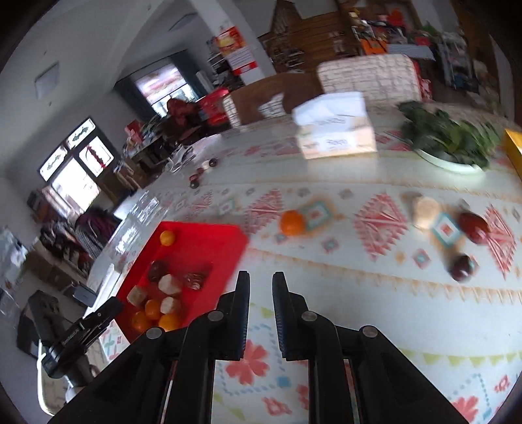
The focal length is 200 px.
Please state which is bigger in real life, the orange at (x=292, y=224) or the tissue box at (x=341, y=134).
The tissue box.
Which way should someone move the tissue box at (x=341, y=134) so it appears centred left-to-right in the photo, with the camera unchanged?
Left.
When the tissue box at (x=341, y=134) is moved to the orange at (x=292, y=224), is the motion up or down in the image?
Down.
